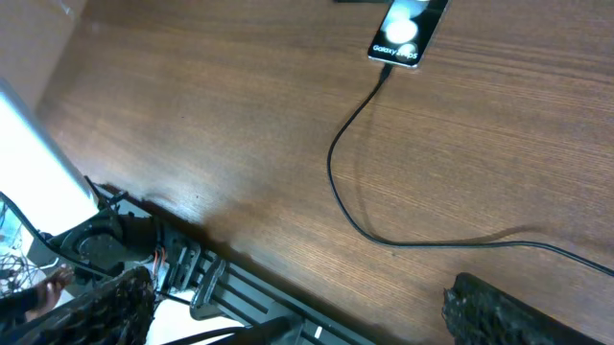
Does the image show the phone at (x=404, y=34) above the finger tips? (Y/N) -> Y
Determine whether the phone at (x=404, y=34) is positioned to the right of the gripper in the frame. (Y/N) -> Y
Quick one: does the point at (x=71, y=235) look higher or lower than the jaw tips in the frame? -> higher
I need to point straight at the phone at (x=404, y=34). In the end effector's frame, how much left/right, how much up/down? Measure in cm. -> 12.7 to the right, then 6.6 up
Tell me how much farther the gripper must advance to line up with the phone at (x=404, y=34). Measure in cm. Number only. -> 36.6
